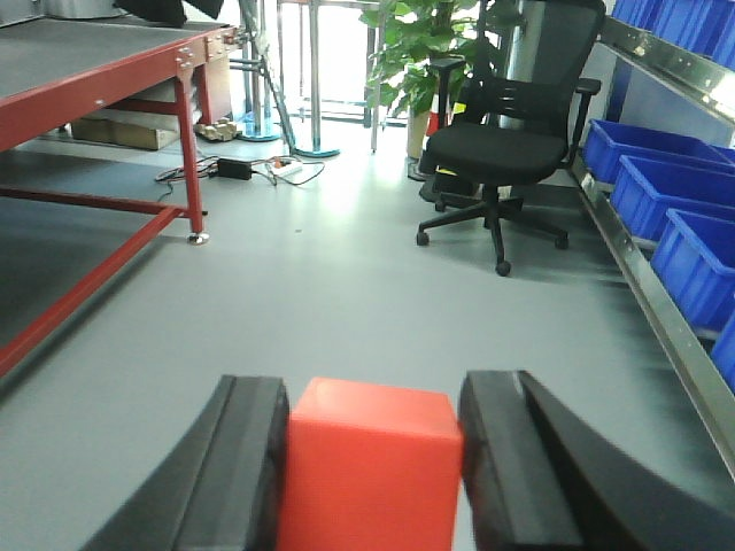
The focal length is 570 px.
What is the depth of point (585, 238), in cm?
246.6
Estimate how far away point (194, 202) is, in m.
2.22
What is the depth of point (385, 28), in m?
3.04
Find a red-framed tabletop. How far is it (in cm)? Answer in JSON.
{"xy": [105, 69], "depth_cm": 153.2}
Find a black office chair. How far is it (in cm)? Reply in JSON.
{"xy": [505, 150], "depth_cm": 208.4}
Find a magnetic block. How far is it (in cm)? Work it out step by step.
Location: (370, 475)
Opposite edges: (286, 462), (460, 480)
Span in the image = √((460 - 286)² + (480 - 462)²) = 175 px
True span ≈ 2.9 cm
Distance = focal length · true span / span in the image = 570 · 2.9 / 175 = 9.4 cm
